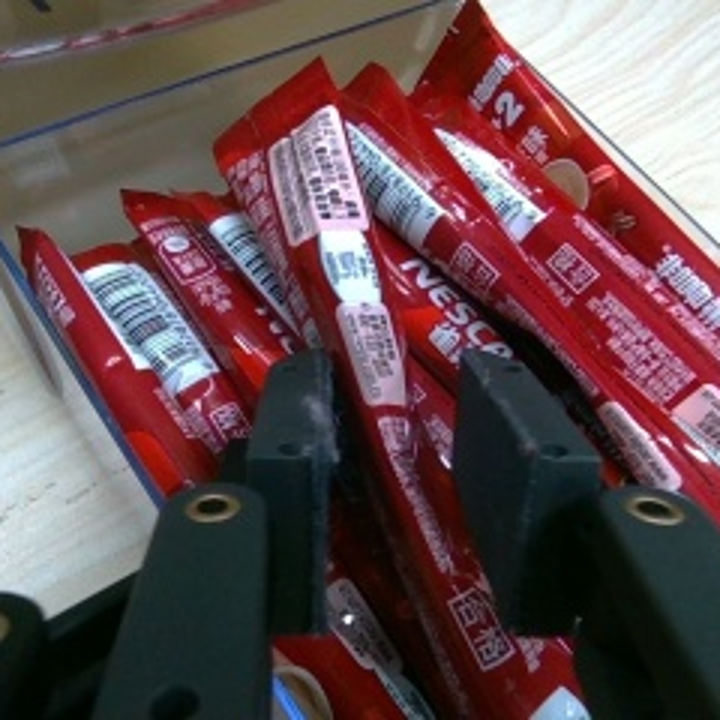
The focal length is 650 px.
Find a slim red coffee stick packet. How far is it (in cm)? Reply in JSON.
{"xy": [250, 340], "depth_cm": 11.9}
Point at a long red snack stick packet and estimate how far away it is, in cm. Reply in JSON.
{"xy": [478, 73], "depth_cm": 15.2}
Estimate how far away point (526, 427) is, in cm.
7.7
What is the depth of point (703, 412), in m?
0.117
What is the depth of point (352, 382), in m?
0.095
